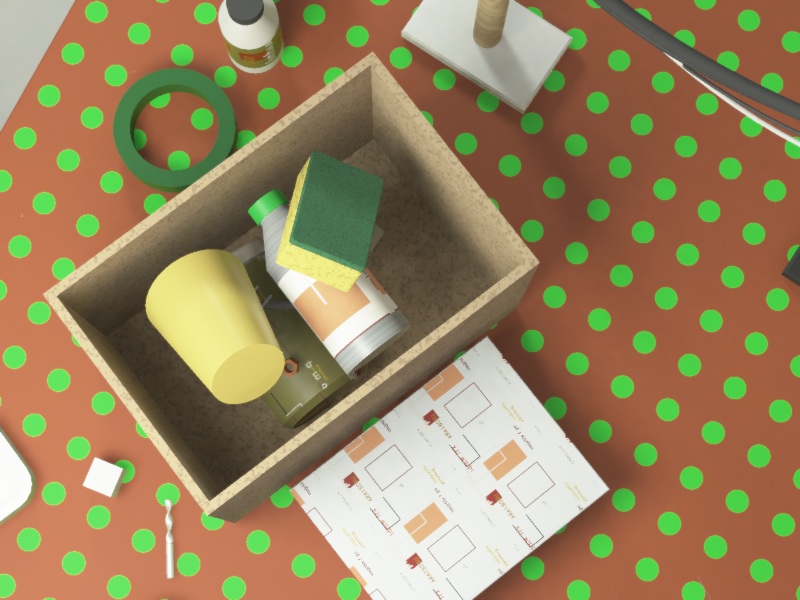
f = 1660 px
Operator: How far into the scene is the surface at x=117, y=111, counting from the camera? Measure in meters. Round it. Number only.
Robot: 1.4
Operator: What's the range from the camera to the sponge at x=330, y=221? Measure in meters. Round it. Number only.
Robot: 1.2
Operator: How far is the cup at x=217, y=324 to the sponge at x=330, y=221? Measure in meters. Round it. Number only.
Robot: 0.1
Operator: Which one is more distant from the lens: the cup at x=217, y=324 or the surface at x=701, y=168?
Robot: surface at x=701, y=168
